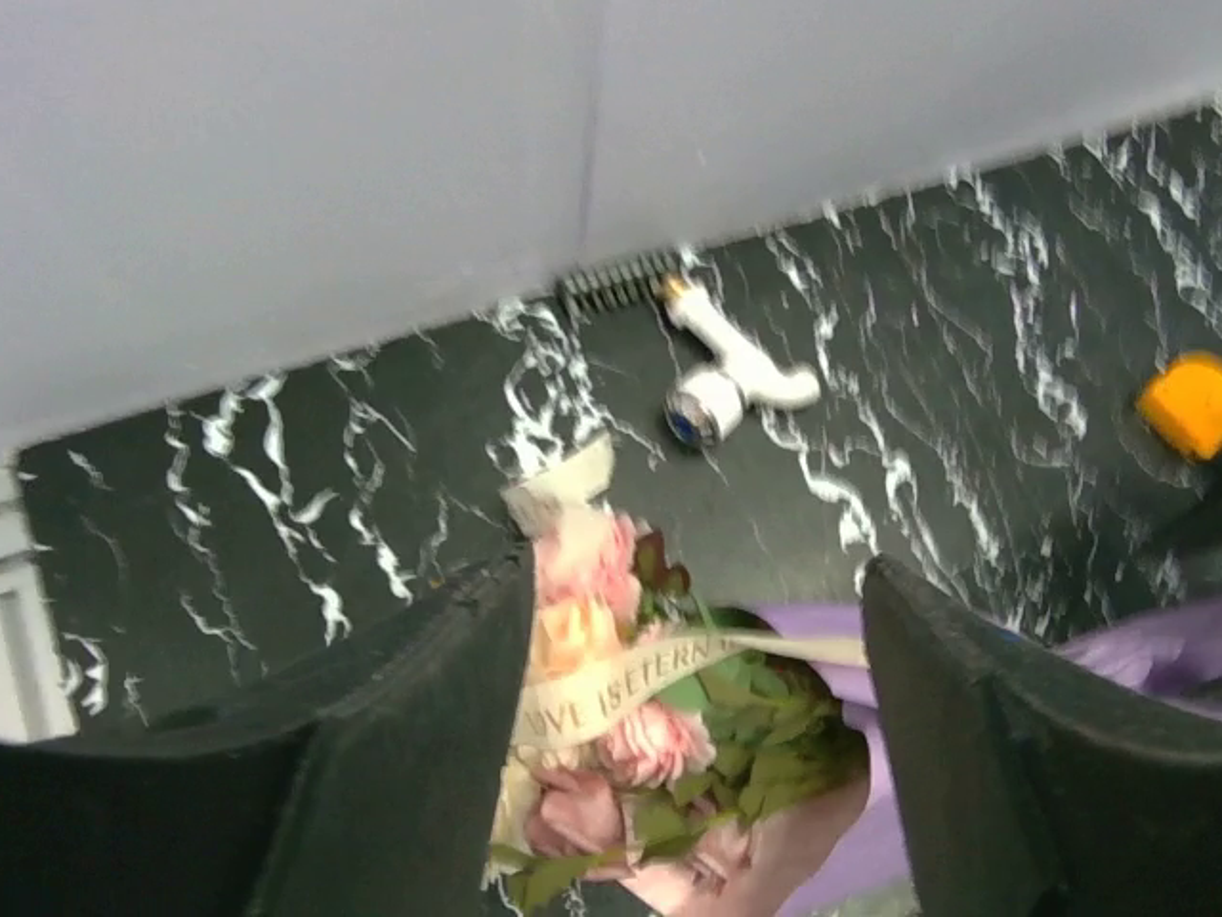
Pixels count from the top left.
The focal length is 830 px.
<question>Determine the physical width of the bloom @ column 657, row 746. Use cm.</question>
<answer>Probably around 4.4 cm.</answer>
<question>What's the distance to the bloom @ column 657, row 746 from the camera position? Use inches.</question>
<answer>The camera is 13.3 in from the bloom @ column 657, row 746.</answer>
